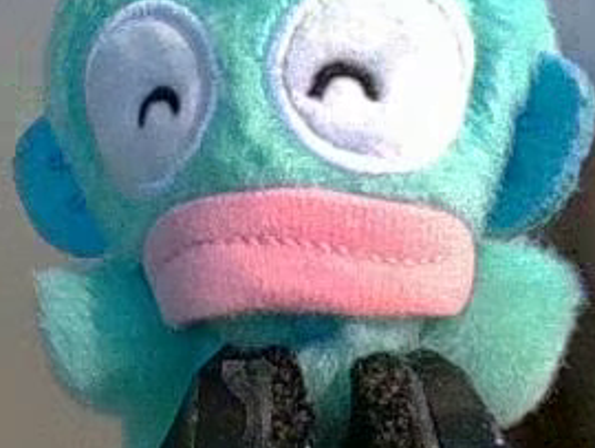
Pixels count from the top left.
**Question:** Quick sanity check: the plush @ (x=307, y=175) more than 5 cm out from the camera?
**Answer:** Yes

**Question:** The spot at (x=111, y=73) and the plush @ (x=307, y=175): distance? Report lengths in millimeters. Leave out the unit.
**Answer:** 28

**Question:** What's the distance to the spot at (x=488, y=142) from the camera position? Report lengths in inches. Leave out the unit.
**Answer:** 4.1

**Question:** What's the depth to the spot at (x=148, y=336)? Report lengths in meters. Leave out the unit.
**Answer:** 0.104

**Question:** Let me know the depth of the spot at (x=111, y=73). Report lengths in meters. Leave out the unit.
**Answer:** 0.105

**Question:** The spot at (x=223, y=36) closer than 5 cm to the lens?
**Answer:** No

